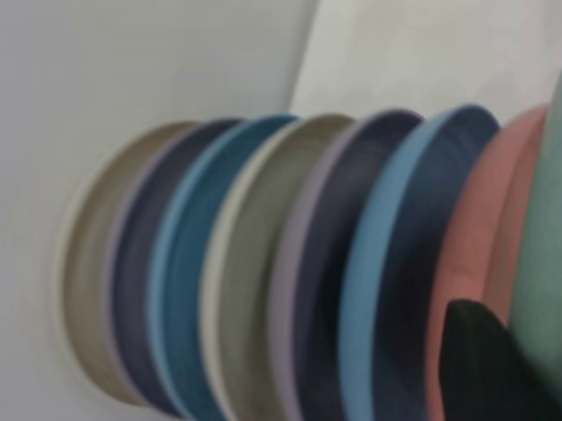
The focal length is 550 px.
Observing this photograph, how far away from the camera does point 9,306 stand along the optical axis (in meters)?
0.472

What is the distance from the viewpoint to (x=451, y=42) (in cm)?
45.5

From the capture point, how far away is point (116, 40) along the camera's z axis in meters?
0.500

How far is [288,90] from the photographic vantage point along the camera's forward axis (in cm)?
58.1

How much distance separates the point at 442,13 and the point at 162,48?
0.257m

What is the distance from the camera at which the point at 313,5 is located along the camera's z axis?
1.842ft

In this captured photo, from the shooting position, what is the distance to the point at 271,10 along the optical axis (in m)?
0.576

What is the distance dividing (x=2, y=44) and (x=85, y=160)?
0.363ft

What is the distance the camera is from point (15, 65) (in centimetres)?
44.9

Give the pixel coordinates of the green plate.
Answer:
(548, 253)

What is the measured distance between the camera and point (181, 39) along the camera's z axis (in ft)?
1.789

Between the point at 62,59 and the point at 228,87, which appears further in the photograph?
the point at 228,87

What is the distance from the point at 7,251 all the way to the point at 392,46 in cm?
36.9

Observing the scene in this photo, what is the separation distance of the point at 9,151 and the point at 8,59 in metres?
0.073

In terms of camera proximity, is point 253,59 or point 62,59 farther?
point 253,59

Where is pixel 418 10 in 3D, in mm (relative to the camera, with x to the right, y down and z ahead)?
(118, -173, 479)

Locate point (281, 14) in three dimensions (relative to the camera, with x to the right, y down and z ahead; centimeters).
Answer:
(0.0, -20.3, 57.6)
